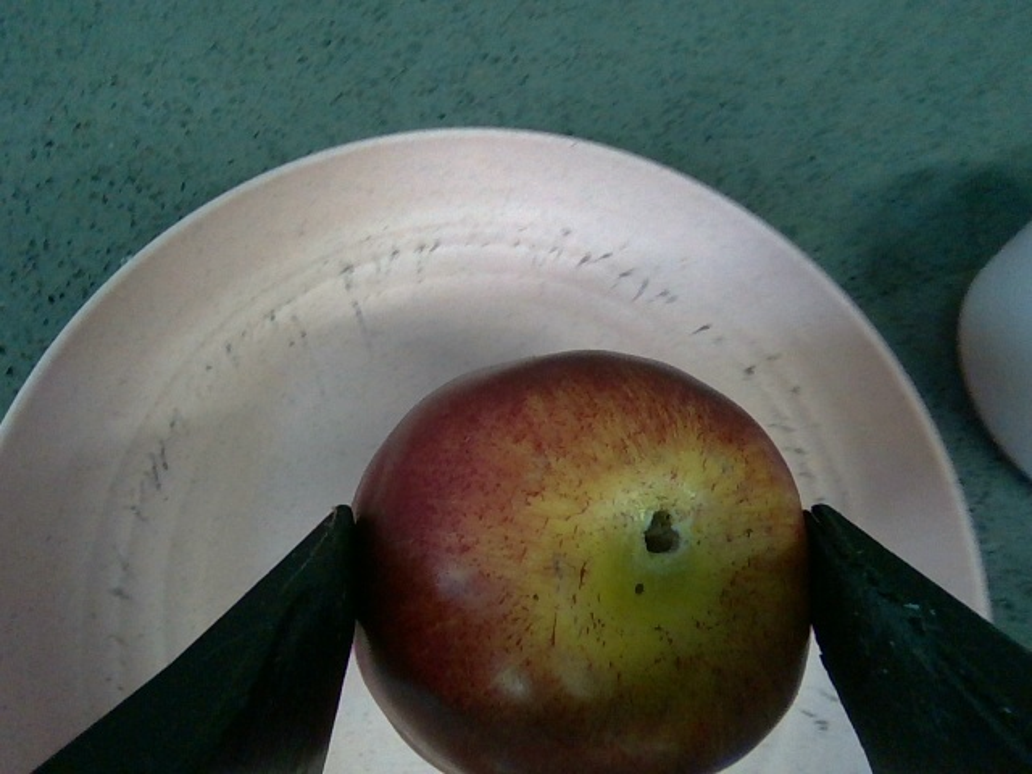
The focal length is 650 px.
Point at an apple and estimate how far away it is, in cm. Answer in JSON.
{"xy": [582, 528], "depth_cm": 8.3}
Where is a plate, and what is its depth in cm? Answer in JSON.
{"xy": [213, 403], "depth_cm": 16.0}
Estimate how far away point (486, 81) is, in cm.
21.7
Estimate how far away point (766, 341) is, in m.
0.18
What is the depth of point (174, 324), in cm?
15.5
